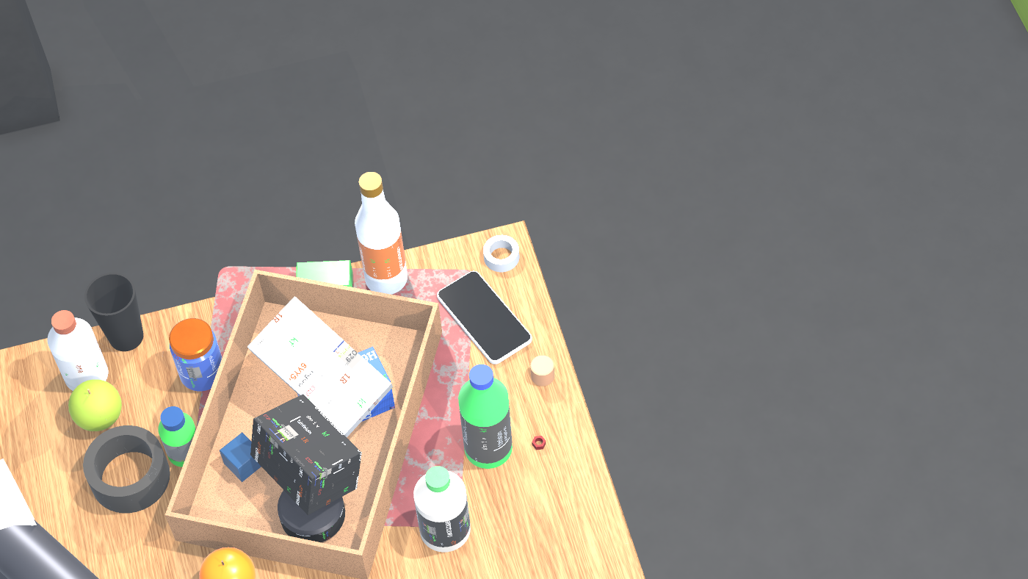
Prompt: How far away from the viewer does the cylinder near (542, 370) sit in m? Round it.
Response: 2.7

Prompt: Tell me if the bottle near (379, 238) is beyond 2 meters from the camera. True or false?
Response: true

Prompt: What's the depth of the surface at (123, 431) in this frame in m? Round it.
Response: 2.6

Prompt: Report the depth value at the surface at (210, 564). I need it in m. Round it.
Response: 2.5

